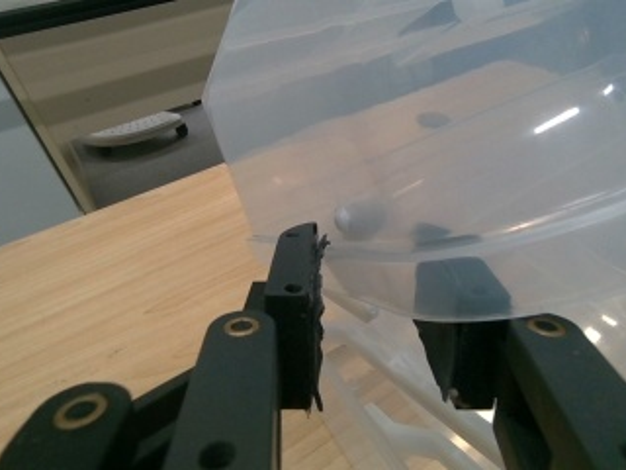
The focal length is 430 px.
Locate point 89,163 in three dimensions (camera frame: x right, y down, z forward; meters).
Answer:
(-0.959, -0.306, 1.836)

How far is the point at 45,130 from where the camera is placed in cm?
124.7

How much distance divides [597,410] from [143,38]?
4.754 feet

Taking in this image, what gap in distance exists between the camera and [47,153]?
4.157ft

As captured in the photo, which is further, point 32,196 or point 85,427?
point 32,196

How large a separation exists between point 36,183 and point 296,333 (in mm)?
1467

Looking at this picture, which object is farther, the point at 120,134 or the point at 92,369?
the point at 120,134

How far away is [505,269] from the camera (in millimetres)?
71

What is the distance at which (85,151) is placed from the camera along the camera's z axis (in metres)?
1.923

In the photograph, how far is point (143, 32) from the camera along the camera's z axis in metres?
1.249

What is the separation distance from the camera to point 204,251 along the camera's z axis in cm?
39.4

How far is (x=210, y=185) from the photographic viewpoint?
1.579ft

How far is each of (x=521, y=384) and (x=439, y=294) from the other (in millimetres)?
20

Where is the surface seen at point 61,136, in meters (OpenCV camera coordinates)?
(-0.750, -0.295, 1.279)

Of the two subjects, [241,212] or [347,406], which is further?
[241,212]

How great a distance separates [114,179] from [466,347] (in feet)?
6.072

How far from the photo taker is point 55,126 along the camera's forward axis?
125.8cm

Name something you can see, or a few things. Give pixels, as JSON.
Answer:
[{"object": "lid", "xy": [495, 147]}]
